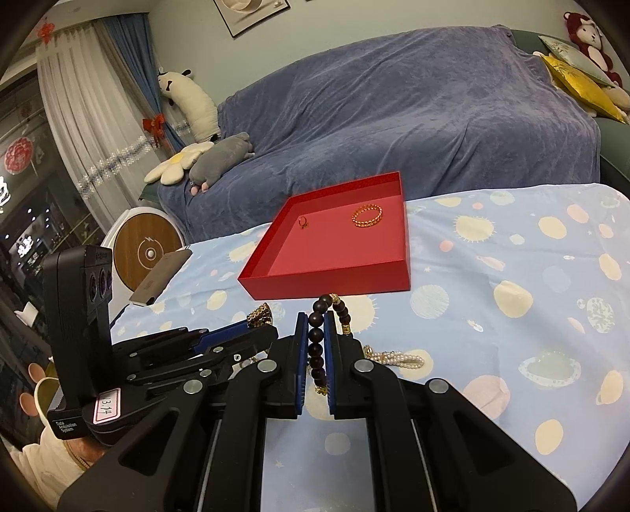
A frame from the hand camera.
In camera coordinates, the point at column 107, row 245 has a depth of 857 millimetres.
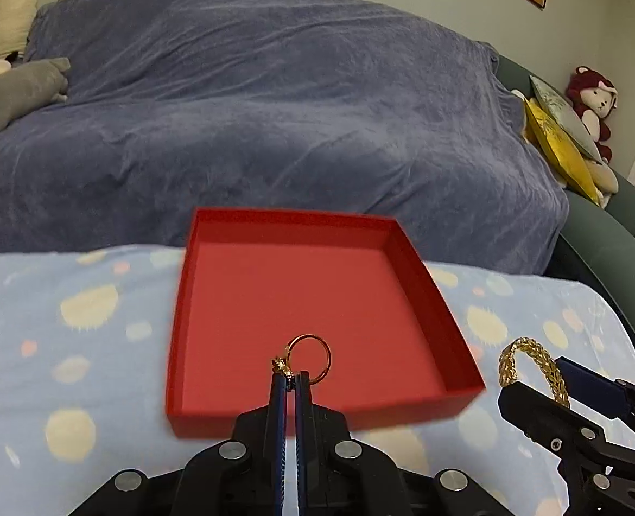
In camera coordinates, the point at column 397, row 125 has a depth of 978 millimetres.
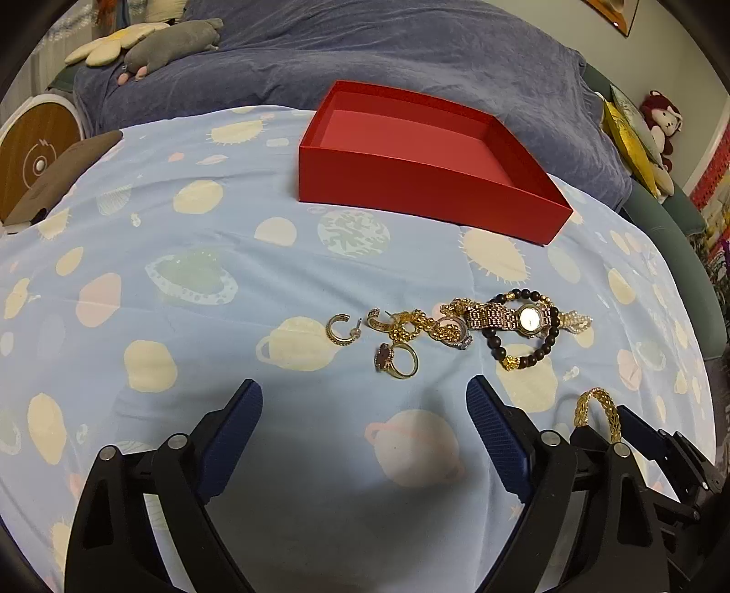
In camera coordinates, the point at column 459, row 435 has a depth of 130 millimetres.
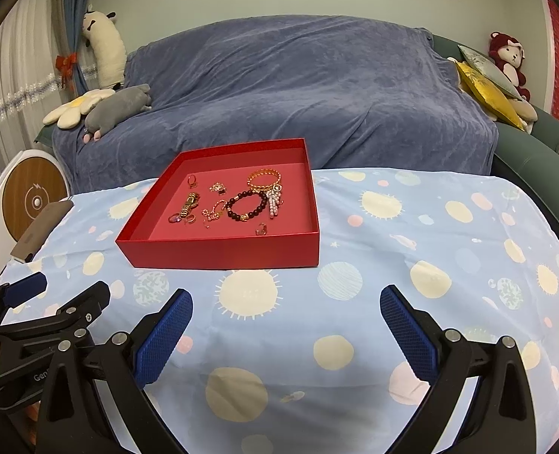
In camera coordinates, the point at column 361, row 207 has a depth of 310 millimetres.
